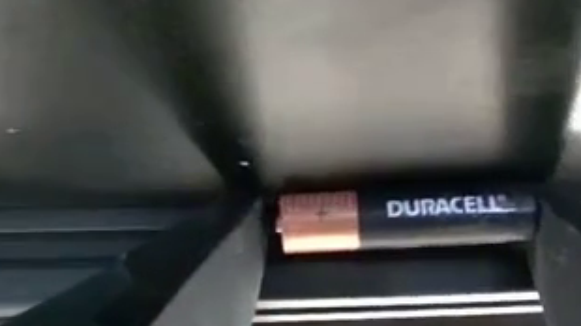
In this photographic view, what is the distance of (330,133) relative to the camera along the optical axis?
0.083 meters

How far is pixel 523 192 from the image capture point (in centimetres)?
10.2

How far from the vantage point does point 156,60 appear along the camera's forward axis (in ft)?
0.219

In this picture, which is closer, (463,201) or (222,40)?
(222,40)

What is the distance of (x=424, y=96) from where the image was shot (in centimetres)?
7.4

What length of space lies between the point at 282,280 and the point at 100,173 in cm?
3.7

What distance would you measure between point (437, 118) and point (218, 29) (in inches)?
1.32

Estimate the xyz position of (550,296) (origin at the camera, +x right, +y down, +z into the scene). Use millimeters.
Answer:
(40, 21, 93)

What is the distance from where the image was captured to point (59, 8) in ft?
0.190

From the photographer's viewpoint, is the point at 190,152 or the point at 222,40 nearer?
the point at 222,40

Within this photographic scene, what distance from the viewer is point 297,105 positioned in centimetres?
7.6

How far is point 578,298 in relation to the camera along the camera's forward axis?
0.275 feet

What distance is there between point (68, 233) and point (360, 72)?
7.0cm

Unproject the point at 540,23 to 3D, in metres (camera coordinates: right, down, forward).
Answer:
(0.026, -0.014, 0.060)

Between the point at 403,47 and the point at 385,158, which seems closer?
the point at 403,47

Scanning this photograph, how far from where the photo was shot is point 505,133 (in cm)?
8.4

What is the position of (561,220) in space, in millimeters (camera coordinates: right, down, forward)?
(40, 8, 87)

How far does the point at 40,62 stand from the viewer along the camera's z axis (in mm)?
67

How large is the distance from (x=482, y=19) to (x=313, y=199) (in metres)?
0.049
